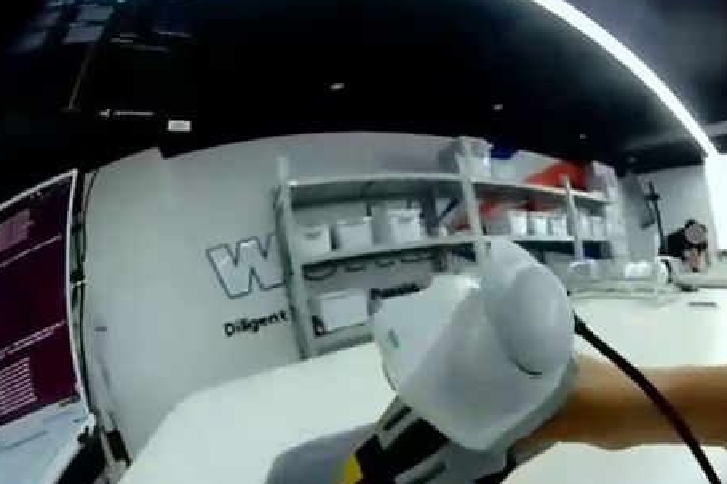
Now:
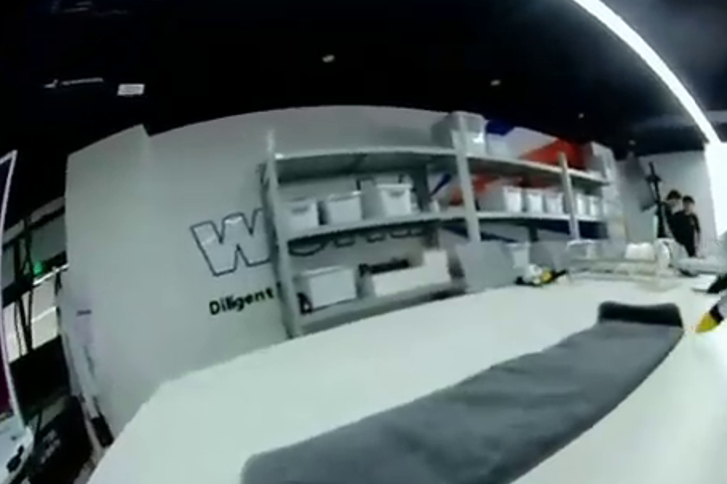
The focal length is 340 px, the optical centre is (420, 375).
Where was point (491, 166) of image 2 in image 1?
[496, 191]
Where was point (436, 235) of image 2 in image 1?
[445, 260]
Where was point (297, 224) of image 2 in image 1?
[311, 249]
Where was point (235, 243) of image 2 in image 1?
[249, 266]
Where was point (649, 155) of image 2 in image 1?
[649, 172]
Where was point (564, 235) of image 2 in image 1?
[569, 256]
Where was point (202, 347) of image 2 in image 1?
[216, 367]
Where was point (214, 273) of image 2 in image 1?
[230, 296]
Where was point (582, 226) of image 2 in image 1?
[586, 246]
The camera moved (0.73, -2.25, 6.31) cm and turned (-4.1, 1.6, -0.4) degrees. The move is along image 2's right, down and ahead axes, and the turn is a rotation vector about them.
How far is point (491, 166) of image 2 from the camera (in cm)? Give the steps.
In image 1: (496, 191)
Lens distortion: too large to triangulate
Depth by eye ≈ 285.6 cm
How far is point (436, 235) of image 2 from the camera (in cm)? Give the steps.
In image 1: (445, 260)
Lens distortion: too large to triangulate
Depth by eye ≈ 307.8 cm
